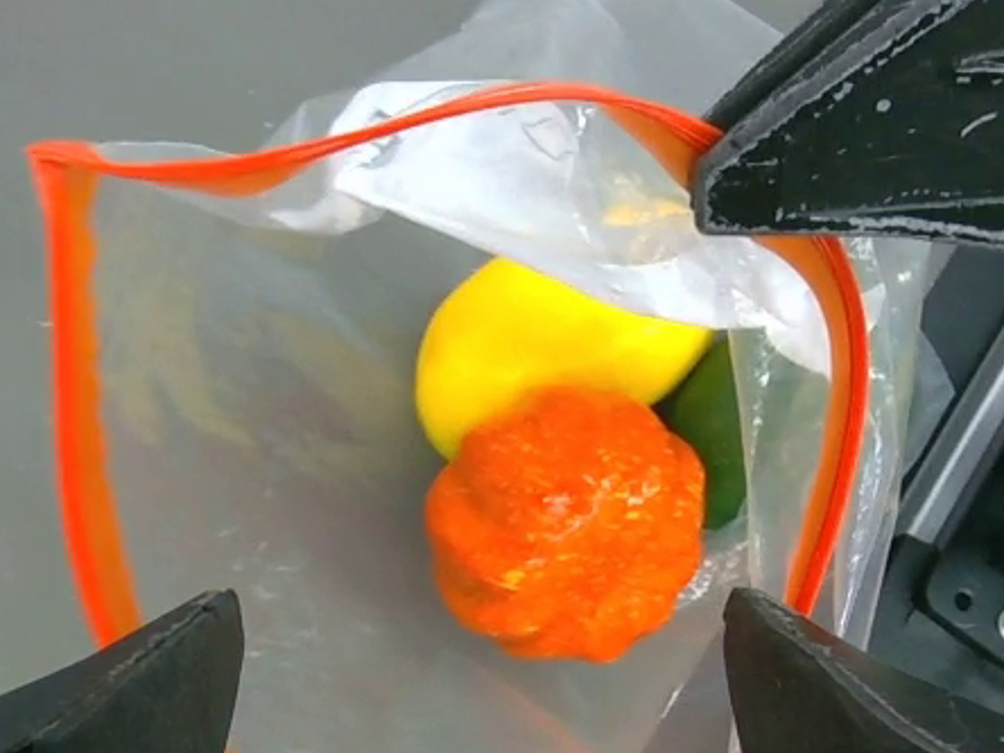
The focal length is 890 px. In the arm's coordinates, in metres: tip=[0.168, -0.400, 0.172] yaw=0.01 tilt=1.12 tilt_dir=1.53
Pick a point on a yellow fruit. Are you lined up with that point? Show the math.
Yellow fruit: at (514, 333)
Where the gripper would land, going straight down: (429, 665)
Error right in the picture ~ 0.021 m
Error up in the picture ~ 0.095 m
Picture right, in the arm's axes = (cos(yaw), sin(yaw)) = (cos(0.01), sin(0.01)) = (1.000, 0.010)
Picture up, in the arm's axes = (-sin(yaw), cos(yaw)) = (-0.010, 1.000)
Move = error right * picture right + error up * picture up = 0.021 * (1.000, 0.010) + 0.095 * (-0.010, 1.000) = (0.020, 0.095) m
New position = tip + move = (0.168, -0.400) + (0.020, 0.095) = (0.188, -0.305) m
Distance to move = sqrt(0.020**2 + 0.095**2) = 0.097 m
Lined up (within 0.02 m)? 0.097 >= 0.02, so no
